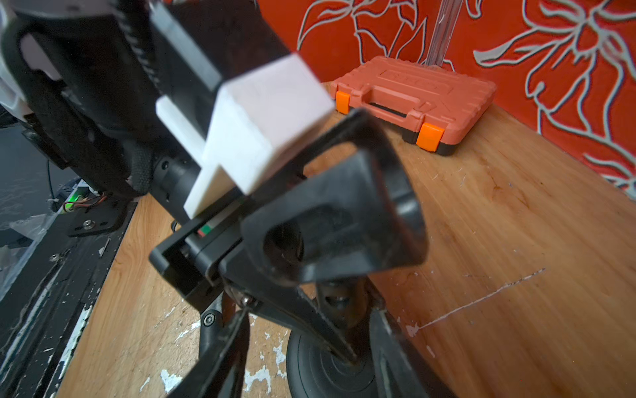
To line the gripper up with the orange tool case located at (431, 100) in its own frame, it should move 21.3 centimetres to the right and 5.0 centimetres up.
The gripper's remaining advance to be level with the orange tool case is 36.7 centimetres.
